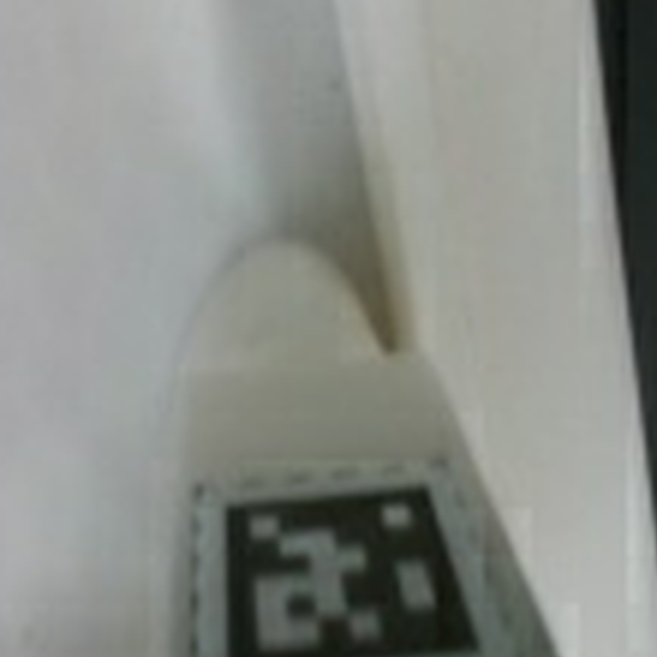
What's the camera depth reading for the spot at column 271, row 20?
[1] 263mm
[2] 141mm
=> [2] 141mm
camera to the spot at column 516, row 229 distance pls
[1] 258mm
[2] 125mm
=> [2] 125mm
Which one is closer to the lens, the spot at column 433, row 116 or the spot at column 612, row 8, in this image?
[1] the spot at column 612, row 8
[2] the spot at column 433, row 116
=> [2] the spot at column 433, row 116
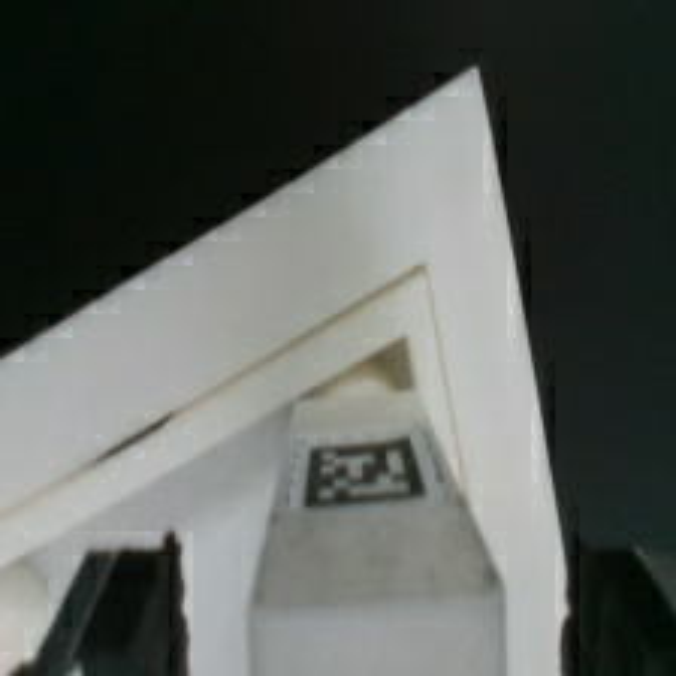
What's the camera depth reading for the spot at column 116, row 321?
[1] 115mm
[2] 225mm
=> [1] 115mm
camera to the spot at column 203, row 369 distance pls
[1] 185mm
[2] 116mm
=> [2] 116mm
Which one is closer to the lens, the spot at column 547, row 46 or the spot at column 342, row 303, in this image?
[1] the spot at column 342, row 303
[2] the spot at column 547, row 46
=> [1] the spot at column 342, row 303
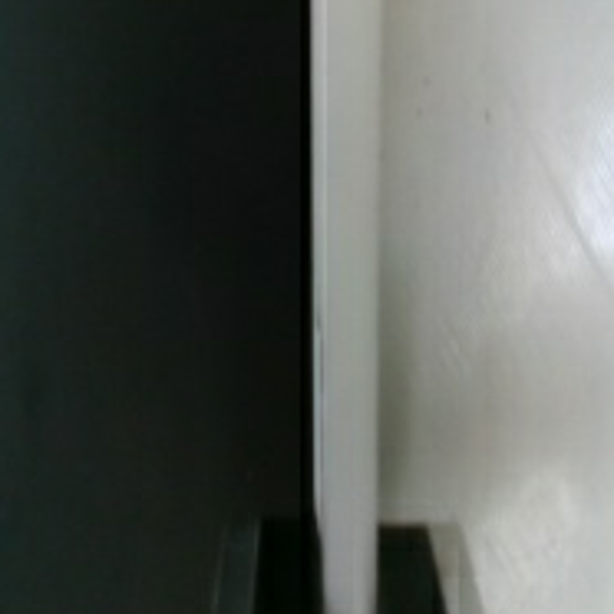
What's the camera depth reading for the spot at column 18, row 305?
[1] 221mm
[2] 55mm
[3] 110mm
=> [3] 110mm
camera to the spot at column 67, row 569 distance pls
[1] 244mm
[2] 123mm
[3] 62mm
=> [2] 123mm
